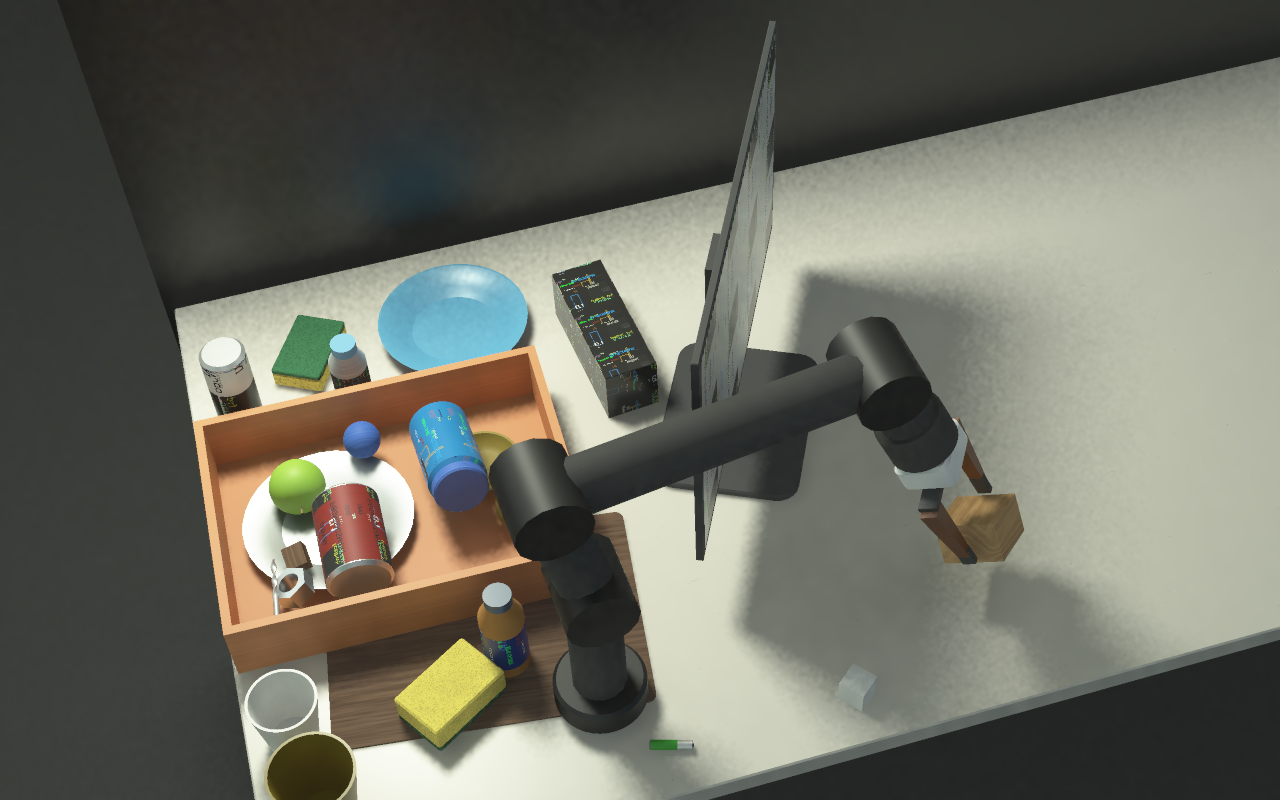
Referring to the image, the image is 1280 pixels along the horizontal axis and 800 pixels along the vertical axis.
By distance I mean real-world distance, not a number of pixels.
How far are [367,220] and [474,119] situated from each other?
0.642 feet

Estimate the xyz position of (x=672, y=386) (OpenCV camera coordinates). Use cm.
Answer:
(3.9, -1.6, 217.9)

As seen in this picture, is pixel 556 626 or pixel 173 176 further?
pixel 173 176

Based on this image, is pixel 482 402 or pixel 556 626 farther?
pixel 482 402

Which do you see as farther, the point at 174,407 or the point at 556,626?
the point at 174,407

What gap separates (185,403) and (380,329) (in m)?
1.126

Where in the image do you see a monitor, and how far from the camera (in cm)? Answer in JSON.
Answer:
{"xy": [735, 321], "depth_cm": 195.9}

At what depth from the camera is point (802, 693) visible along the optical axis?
1913 millimetres

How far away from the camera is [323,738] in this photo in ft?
5.908

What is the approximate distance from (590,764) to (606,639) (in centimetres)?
17.4

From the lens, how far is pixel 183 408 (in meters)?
3.242

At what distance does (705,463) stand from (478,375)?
0.536 meters

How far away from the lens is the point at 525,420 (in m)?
2.160

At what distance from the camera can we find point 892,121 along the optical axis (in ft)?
7.929

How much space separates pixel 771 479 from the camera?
2.083 metres

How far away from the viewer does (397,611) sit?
1.944 metres

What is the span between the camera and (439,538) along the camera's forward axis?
2.053 metres

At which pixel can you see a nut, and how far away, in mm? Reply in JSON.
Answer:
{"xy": [294, 587], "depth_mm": 1964}

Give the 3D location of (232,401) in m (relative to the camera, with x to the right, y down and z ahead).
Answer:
(-0.469, 0.002, 2.102)
